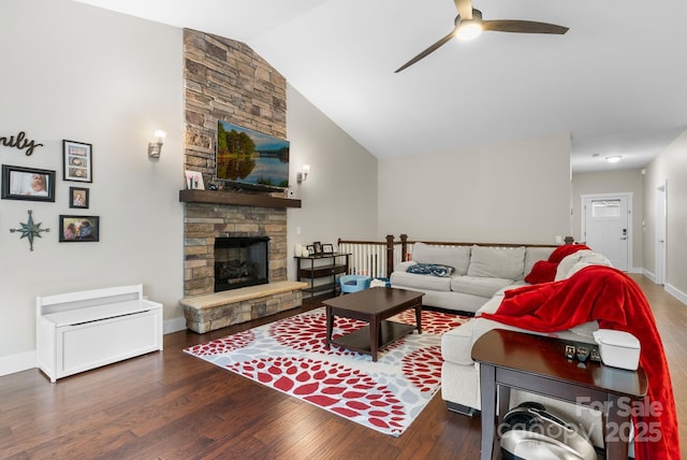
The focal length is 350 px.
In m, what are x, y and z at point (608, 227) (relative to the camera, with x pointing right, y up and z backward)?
(6.62, 0.07, -8.84)

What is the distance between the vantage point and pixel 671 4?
3.06 m

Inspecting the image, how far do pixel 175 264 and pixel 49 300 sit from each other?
3.82 feet

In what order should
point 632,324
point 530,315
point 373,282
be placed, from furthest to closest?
point 373,282 > point 530,315 > point 632,324

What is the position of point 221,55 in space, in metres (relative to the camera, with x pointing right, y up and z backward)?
(-1.53, 2.18, -4.42)

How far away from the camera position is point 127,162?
3594 mm

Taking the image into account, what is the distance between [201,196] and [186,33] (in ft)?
6.23

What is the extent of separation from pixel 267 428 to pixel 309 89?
4762mm

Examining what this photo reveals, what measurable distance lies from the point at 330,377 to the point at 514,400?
1320 mm

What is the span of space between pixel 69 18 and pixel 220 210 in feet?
7.39

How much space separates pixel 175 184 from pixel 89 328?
1.73 meters

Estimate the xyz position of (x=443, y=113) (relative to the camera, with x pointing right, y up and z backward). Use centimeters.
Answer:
(154, 178, -541)

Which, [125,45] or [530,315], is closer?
[530,315]

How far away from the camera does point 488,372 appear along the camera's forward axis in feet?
5.02

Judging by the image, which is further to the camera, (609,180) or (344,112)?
(609,180)

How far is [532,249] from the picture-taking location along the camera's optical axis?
15.5 feet

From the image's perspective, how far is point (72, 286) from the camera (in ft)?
10.5

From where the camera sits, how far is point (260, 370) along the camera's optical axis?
2861 mm

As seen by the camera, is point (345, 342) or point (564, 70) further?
point (564, 70)

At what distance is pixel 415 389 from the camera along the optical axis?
8.23ft

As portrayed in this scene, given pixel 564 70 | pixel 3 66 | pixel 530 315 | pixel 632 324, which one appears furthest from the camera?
pixel 564 70

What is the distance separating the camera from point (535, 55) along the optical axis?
394 cm

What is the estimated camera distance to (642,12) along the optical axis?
320 centimetres
